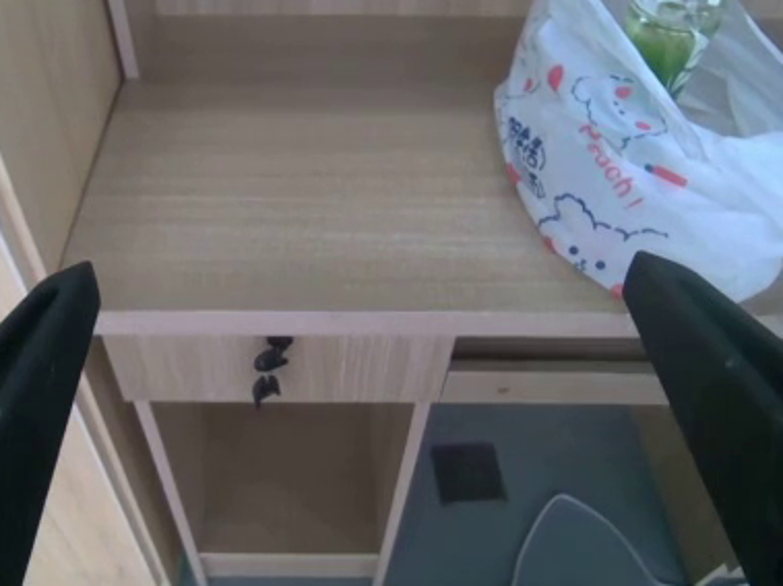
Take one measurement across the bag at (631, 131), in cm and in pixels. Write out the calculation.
Physical size: about 23.4 cm
Endpoints: (522, 199), (773, 44)
Size in pixels = sqrt((773 - 522)^2 + (199 - 44)^2) = 295 px
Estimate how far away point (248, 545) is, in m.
0.896
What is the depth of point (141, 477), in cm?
74.1
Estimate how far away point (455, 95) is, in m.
0.625
